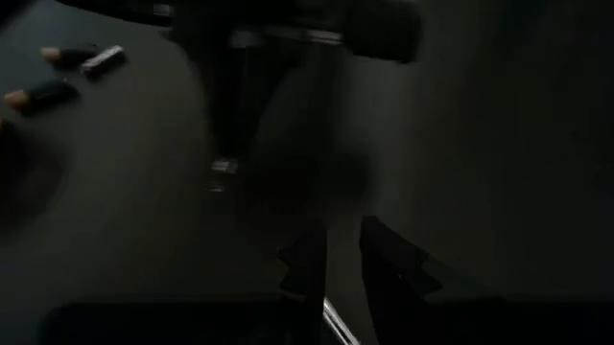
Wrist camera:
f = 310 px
distance from camera to pixel (453, 93)? I need it in mm. Return JSON.
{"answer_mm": 261}
How far does the camera sit from pixel (190, 241)? I need it in mm. Return JSON.
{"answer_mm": 208}
Pixel (205, 64) is how far from the camera? I need it in mm. Return JSON.
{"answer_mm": 171}
Can you tell how far pixel (437, 144) is from the camera? I need it in mm. Return JSON.
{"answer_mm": 236}
Which one's nearer, pixel (411, 112) or pixel (589, 241)? Return JSON.
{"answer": "pixel (589, 241)"}
In this picture, how far from the camera is pixel (27, 103)? I need it in mm. Return JSON.
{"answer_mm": 276}
